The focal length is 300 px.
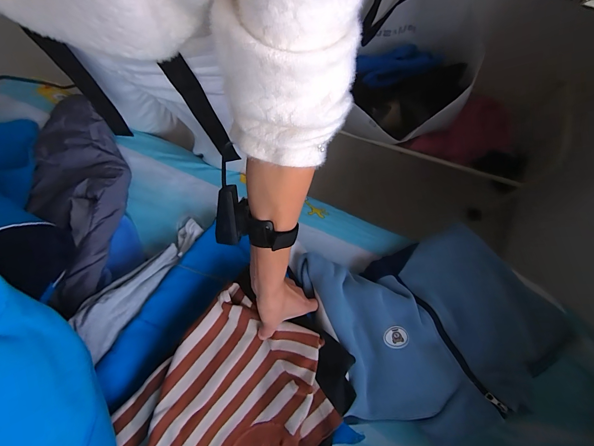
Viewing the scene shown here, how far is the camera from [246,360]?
0.465m

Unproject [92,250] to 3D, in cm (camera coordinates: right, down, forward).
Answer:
(-35.6, 4.8, 54.4)

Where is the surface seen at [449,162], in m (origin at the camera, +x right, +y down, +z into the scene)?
(0.476, -0.190, 0.903)

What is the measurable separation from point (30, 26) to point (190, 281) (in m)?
0.391

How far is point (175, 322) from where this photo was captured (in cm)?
52.0

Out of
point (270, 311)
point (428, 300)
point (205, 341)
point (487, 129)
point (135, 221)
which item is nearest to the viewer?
point (270, 311)

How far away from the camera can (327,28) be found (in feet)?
0.622

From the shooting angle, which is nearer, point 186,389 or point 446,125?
point 186,389

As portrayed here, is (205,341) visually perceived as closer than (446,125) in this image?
Yes

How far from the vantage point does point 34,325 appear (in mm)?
318

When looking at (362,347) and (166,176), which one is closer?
(362,347)

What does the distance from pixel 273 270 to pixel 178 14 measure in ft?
0.870

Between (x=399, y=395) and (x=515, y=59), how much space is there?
1.149 meters

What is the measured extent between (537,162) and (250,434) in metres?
1.073

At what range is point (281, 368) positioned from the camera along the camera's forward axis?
0.454 metres

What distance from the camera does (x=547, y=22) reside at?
0.851 meters

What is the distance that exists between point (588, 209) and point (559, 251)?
0.163 m

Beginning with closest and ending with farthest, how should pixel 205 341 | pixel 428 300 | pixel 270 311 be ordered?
1. pixel 270 311
2. pixel 205 341
3. pixel 428 300

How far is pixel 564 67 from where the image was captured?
798mm

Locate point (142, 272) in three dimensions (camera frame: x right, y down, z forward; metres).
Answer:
(-0.266, 0.085, 0.534)

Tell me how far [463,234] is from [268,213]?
1.477 feet

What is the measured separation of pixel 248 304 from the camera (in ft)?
1.545

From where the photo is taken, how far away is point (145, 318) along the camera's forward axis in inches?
20.45
